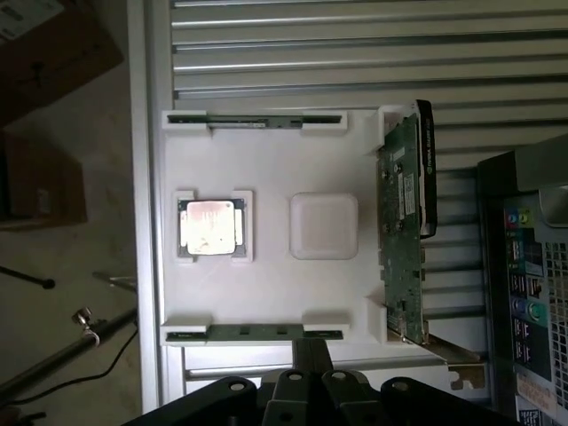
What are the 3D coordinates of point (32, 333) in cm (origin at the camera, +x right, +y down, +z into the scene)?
(-83.2, 38.6, 114.6)

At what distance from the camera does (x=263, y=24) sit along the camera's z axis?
12.00 inches

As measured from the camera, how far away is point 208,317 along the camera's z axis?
0.288 meters

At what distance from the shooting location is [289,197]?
291 millimetres

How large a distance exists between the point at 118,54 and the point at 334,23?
1089mm

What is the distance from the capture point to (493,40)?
30.5 centimetres

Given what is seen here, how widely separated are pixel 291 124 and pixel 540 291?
222 millimetres

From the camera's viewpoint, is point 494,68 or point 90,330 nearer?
point 494,68

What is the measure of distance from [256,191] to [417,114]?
13.5cm

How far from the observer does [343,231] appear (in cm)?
14.8

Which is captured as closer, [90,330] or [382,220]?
[382,220]

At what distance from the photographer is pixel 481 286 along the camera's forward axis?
0.299m

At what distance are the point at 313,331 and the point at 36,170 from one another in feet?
3.261

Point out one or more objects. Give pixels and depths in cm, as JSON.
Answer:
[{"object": "processor chip", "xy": [210, 227], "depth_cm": 27.7}, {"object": "white tray", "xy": [267, 169], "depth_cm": 29.2}, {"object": "graphics card", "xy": [405, 222], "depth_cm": 23.5}]

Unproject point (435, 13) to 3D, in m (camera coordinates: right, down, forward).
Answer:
(0.135, -0.180, 0.306)

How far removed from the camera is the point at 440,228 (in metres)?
0.301

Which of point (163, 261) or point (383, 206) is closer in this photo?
point (383, 206)

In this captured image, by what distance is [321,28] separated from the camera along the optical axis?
305 millimetres
